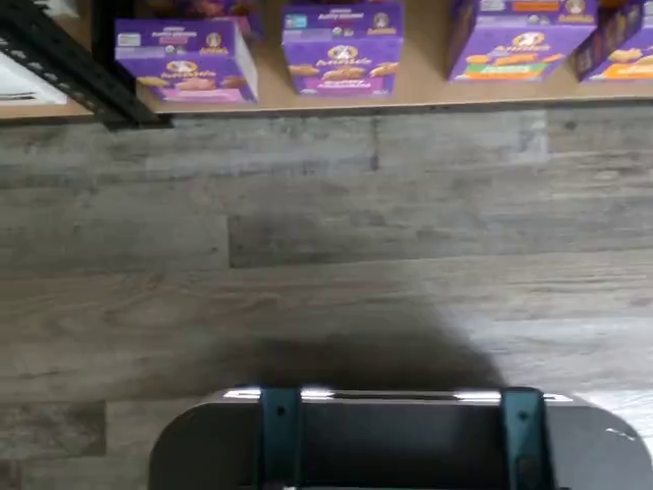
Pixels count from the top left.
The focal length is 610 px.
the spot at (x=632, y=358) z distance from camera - 93 centimetres
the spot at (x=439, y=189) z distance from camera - 96 centimetres
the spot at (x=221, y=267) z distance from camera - 96 centimetres
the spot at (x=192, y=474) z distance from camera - 61 centimetres
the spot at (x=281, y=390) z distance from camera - 60 centimetres
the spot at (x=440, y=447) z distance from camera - 61 centimetres
